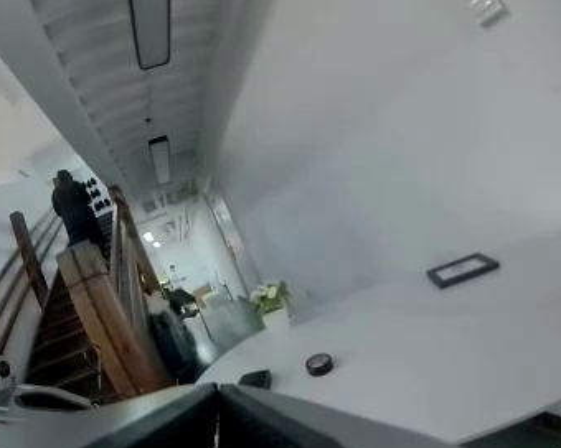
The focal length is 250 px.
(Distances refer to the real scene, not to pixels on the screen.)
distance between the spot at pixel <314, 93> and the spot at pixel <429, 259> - 91.0cm
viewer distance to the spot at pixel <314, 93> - 119.8cm
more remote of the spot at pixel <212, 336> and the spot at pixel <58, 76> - The spot at pixel <212, 336>
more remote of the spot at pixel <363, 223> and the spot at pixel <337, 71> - The spot at pixel <363, 223>
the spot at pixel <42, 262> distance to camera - 220.0cm
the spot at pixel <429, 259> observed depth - 98.5cm
